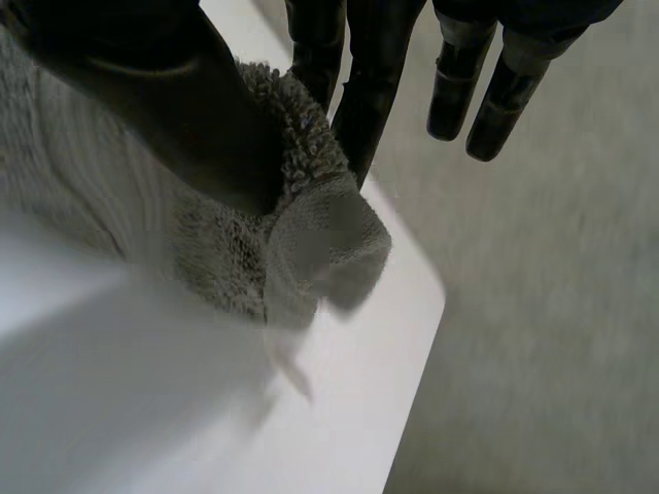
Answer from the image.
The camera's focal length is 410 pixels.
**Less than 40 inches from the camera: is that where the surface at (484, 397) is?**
Yes.

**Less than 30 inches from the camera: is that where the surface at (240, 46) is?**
Yes.

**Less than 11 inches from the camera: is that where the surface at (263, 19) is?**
No.

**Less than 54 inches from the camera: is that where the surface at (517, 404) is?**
Yes.

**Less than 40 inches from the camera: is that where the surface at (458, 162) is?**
Yes.

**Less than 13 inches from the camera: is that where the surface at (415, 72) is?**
No.

